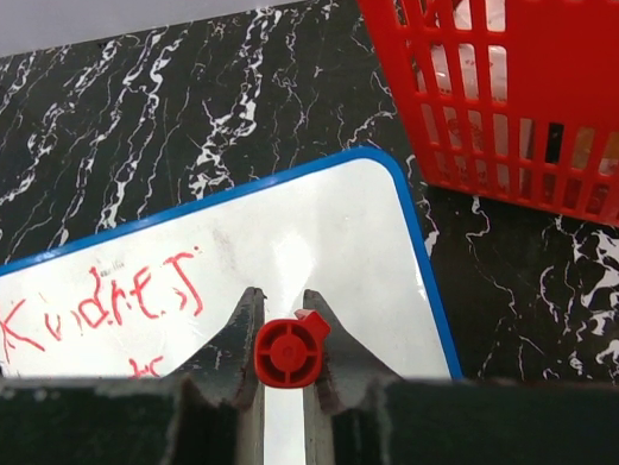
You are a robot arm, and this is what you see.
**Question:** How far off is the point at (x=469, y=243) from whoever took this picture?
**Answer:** 13.9 in

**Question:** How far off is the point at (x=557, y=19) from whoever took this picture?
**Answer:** 8.0 in

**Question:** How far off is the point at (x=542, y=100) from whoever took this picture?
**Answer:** 9.6 in

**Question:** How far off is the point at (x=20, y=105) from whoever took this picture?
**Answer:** 25.3 in

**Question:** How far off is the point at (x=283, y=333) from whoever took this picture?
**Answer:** 3.8 in

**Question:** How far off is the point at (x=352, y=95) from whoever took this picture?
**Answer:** 18.4 in

